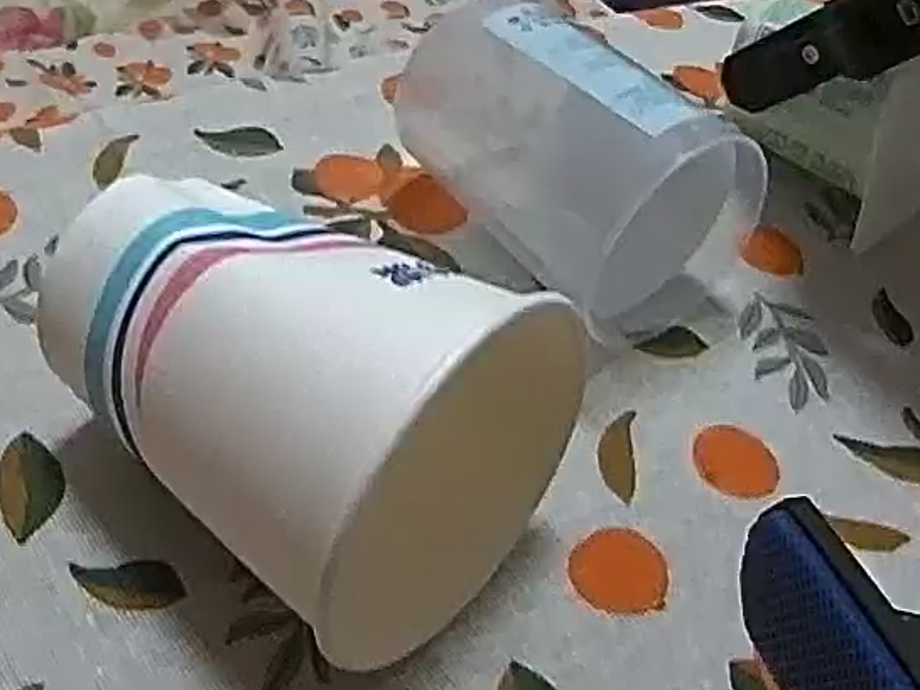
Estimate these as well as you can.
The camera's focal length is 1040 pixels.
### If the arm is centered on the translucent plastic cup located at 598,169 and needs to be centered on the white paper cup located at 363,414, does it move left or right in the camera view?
Left.

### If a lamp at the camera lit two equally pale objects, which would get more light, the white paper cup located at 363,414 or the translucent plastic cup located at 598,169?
The white paper cup.

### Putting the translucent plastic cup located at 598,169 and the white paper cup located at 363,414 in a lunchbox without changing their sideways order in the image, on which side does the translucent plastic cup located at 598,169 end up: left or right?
Right.

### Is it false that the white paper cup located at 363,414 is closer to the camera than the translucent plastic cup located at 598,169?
No.

